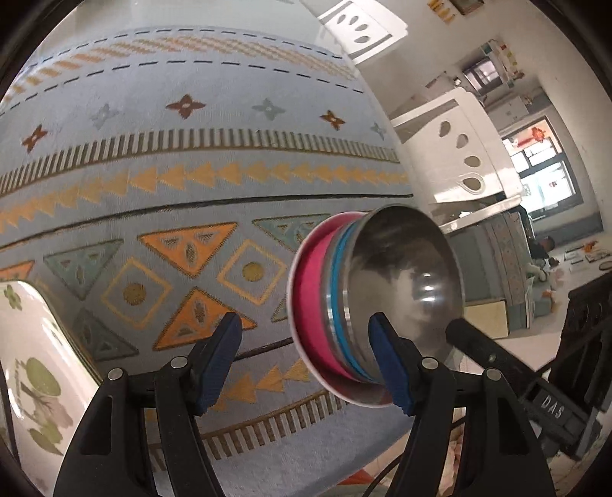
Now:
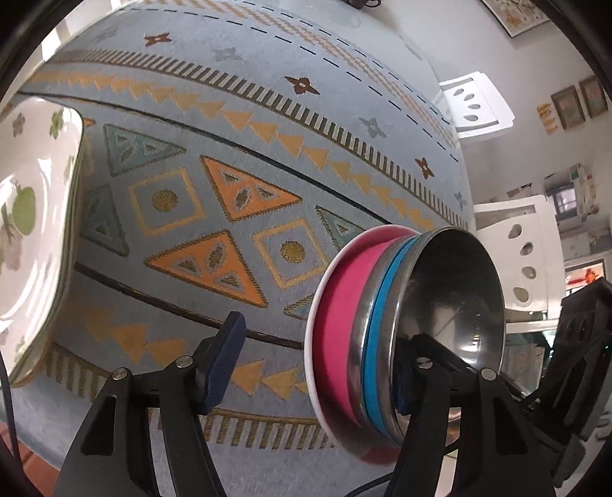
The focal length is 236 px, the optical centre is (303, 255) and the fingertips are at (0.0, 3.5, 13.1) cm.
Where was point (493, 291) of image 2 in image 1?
[440, 238]
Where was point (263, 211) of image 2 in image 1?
[213, 253]
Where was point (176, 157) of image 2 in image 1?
[119, 250]
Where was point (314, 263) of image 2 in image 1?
[274, 270]
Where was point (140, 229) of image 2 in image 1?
[132, 327]
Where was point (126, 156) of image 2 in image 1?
[80, 276]
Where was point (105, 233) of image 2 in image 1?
[110, 348]
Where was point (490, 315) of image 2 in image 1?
[442, 260]
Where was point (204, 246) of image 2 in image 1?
[187, 310]
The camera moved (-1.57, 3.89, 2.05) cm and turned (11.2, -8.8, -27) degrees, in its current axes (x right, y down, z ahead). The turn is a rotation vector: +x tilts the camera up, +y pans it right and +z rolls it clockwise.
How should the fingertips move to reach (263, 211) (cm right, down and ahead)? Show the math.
Same point in image 1: (213, 253)
Lens distortion: small
With the camera's turn undone = (213, 253) rotated by (-11.2, 8.8, 27) degrees = (251, 266)
Shift in y = 266 - 211 = 55 px
Pixels from centre = 266 - 255 = 11 px
Depth = (focal length * move down - pixels from centre * move ahead) / shift = (236 * 3.89 - 11 * 2.05) / 55 = (918.04 - 22.55) / 55 = 895.49 / 55 = 16.3 cm
Right of the camera = (x - centre x) * depth / focal length = (263 - 303) * 16.3 / 236 = -2.8 cm
Down from the camera = (y - centre y) * depth / focal length = (211 - 255) * 16.3 / 236 = -3.0 cm
Offset = (right, down, depth) - fingertips = (-2.8, -3.0, 16.3) - (0.0, 3.5, 13.1) = (-2.8, -6.5, 3.2) cm
Between the fingers? no
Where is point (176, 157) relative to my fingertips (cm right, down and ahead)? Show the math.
Same point in image 1: (119, 250)
Lens distortion: noticeable, but triangulation still works here
With the camera's turn undone = (119, 250) rotated by (-11.2, 8.8, 27) degrees = (182, 226)
Shift in y = 226 - 157 = 69 px
Pixels from centre = 226 - 255 = -29 px
Depth = (focal length * move down - pixels from centre * move ahead) / shift = (236 * 3.89 - (-29) * 2.05) / 69 = (918.04 - (-59.45)) / 69 = 977.49 / 69 = 14.2 cm
Right of the camera ≈ -9.2 cm
Down from the camera ≈ -7.1 cm
Offset = (right, down, depth) - fingertips = (-9.2, -7.1, 14.2) - (0.0, 3.5, 13.1) = (-9.2, -10.6, 1.1) cm
Between the fingers? no
